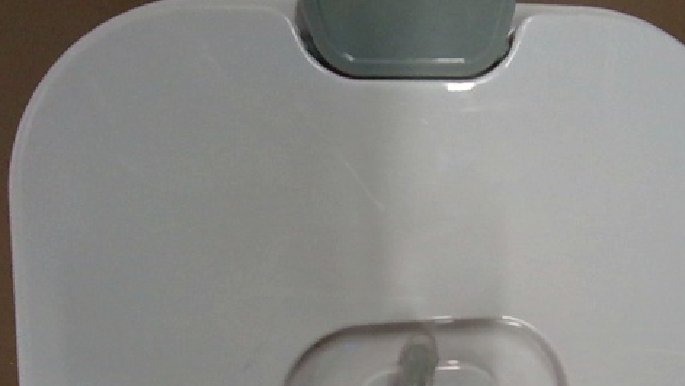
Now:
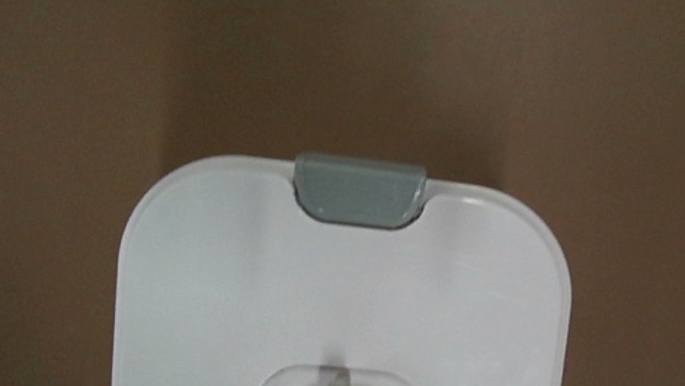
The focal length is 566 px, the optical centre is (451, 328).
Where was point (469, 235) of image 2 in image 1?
[591, 74]
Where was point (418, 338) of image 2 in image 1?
[535, 255]
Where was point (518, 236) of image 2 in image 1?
[665, 70]
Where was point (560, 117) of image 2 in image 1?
hidden
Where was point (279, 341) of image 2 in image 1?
[309, 291]
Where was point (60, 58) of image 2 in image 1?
out of view
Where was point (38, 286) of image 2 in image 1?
out of view
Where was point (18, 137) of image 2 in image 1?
out of view
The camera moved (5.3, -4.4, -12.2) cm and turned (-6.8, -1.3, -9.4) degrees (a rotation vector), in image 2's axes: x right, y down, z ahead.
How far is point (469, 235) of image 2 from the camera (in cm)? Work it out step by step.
Match in image 1: (591, 74)
Lens distortion: small
Corrected for the turn = (591, 74) rotated by (6.8, 1.3, 9.4) degrees = (662, 17)
Disparity in y = 17 − 235 = -218 px
Pixels from centre = 17 − 328 = -311 px
Depth = (focal length × move down − pixels from centre × move ahead) ÷ disparity = (566 × (-4.4) − (-311) × (-12.2)) ÷ (-218) = (-2490.4 − 3794.2) ÷ (-218) = -6284.6 ÷ (-218) = 28.8 cm
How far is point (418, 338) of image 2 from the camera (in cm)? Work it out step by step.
Match in image 1: (535, 255)
Lens distortion: small
Corrected for the turn = (535, 255) rotated by (6.8, 1.3, 9.4) degrees = (567, 202)
Disparity in x = 567 − 418 = 149 px
Pixels from centre = 567 − 451 = 116 px
Depth = (focal length × move right − pixels from centre × move ahead) ÷ disparity = (566 × 5.3 − 116 × (-12.2)) ÷ 149 = (2999.8 − (-1415.2)) ÷ 149 = 4415 ÷ 149 = 29.6 cm
